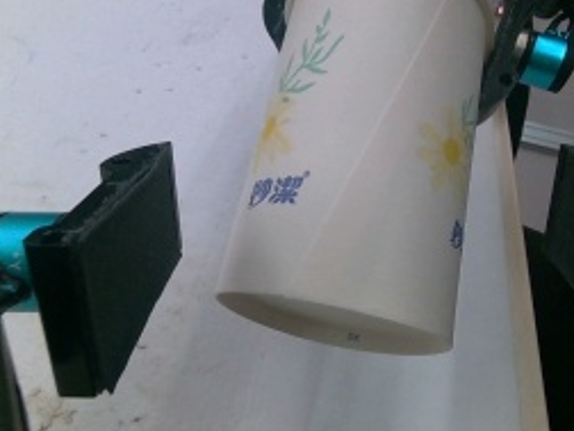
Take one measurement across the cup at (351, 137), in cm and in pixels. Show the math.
True span ~ 4.4 cm
Edges: (264, 126), (471, 153)
Apparent span = sqrt((471 - 264)**2 + (153 - 126)**2) = 209 px
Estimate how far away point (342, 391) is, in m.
0.20
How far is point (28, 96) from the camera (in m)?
0.30
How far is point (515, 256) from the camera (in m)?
0.25
